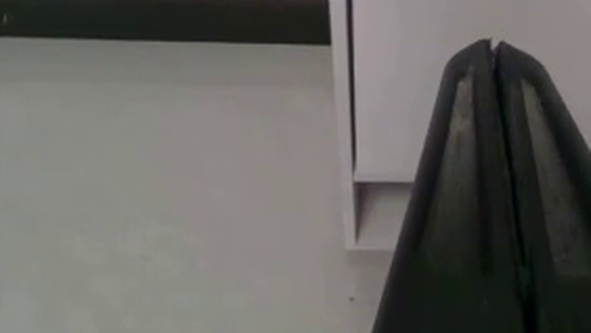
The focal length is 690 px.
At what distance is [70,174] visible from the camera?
0.780m

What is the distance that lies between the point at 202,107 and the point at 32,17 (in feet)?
0.734

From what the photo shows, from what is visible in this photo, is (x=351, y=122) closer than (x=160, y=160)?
Yes

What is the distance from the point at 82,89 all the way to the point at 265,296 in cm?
33.0

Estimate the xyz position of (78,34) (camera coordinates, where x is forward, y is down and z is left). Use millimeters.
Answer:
(854, -158, 251)

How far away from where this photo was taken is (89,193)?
0.767 metres

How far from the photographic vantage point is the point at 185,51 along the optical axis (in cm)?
84.6

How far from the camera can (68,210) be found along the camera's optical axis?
760mm

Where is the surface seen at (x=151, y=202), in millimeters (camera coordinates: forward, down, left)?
(757, 34, 145)

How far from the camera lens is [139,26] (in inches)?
32.89

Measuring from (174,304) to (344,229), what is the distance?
177 mm

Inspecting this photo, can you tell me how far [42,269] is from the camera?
28.76 inches

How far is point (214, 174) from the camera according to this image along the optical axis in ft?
2.513

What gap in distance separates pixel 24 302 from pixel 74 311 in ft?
0.158

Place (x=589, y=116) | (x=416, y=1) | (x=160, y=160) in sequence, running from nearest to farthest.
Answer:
(x=416, y=1), (x=589, y=116), (x=160, y=160)

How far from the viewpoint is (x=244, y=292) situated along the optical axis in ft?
2.298

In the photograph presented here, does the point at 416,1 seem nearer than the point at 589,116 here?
Yes

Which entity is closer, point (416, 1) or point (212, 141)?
point (416, 1)

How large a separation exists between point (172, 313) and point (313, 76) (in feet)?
0.990

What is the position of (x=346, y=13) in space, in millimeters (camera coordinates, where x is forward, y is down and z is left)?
(416, -94, -30)

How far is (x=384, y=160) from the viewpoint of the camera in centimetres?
55.1

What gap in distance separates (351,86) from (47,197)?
419 millimetres

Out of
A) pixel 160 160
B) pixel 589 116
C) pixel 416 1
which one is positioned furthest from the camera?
pixel 160 160
